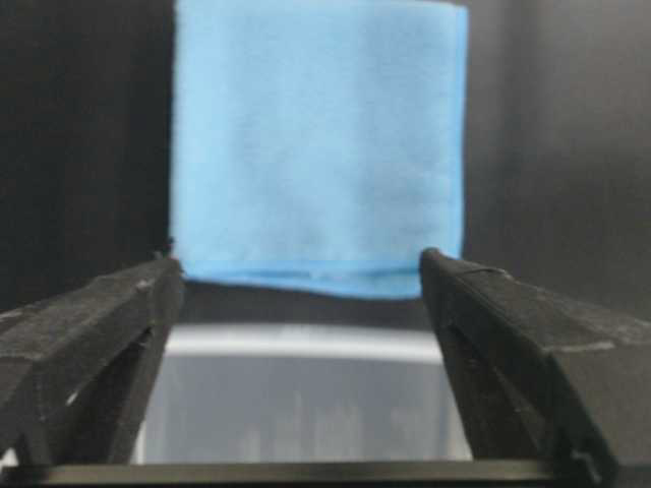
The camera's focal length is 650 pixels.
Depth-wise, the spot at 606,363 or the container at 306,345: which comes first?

spot at 606,363

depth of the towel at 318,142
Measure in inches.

12.8

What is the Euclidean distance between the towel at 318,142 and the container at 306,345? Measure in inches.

4.1

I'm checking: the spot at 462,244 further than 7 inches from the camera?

Yes

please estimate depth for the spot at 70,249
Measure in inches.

13.1

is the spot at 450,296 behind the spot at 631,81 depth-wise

No

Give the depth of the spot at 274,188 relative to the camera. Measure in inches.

12.8

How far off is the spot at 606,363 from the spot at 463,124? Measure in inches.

10.8

